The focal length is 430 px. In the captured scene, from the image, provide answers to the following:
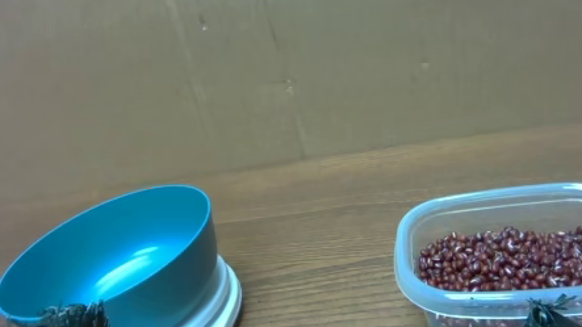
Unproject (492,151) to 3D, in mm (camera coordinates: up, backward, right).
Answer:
(15, -526, 256)

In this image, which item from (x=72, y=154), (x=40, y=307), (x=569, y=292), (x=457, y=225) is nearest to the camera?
(x=569, y=292)

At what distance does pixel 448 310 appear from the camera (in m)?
0.238

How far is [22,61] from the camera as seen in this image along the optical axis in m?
0.695

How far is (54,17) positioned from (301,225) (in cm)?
48.8

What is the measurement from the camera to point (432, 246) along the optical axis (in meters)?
0.325

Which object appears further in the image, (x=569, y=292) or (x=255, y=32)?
(x=255, y=32)

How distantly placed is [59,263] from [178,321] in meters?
0.142

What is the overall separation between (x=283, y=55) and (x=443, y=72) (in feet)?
0.721

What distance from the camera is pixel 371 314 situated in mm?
336

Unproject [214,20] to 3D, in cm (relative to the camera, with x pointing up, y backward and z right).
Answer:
(19.8, -59.9, -10.4)

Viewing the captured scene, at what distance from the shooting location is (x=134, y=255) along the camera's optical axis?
0.422 m

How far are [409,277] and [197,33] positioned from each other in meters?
0.481

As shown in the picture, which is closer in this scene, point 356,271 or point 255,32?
point 356,271

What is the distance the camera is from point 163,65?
0.645 m

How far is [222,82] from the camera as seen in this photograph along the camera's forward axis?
0.635 m

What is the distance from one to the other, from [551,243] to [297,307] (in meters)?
0.207

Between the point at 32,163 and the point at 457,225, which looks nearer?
the point at 457,225

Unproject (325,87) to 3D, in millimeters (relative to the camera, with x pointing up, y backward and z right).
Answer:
(108, -605, 50)

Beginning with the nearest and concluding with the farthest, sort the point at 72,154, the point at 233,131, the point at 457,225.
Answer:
the point at 457,225
the point at 233,131
the point at 72,154

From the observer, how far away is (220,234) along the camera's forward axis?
51.7cm

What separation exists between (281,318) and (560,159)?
0.359 metres

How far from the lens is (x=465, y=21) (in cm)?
52.7
